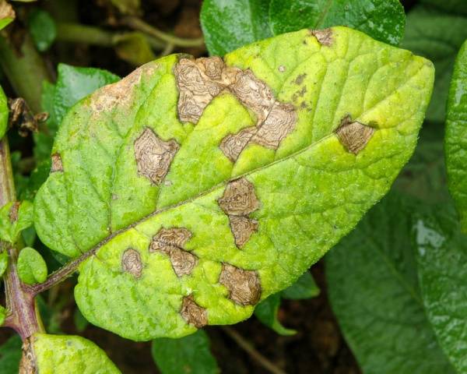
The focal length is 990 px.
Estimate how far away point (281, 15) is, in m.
0.199
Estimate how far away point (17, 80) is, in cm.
26.8
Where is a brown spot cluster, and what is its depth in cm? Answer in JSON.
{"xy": [244, 89], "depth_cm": 17.8}
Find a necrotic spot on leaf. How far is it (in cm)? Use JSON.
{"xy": [154, 155], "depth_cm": 18.1}
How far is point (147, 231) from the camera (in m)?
0.183
